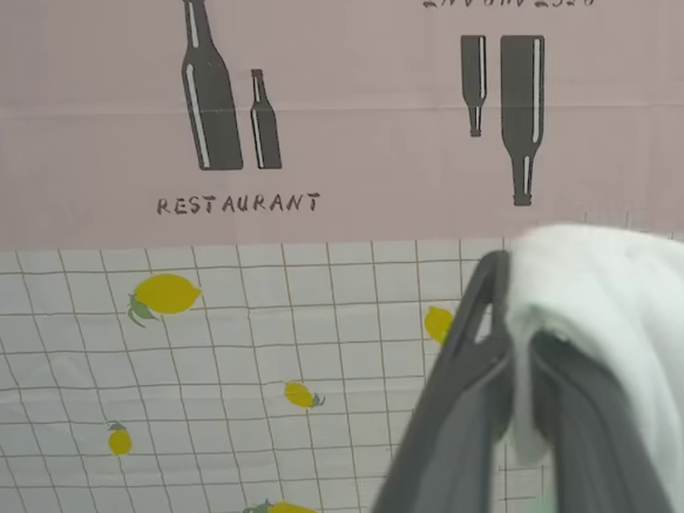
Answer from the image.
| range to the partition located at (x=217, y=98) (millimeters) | 622 |
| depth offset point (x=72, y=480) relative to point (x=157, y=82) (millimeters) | 229 |
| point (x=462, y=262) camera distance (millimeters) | 644 |
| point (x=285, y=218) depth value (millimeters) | 661 |
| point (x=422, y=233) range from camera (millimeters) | 641 |
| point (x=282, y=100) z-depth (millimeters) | 612 |
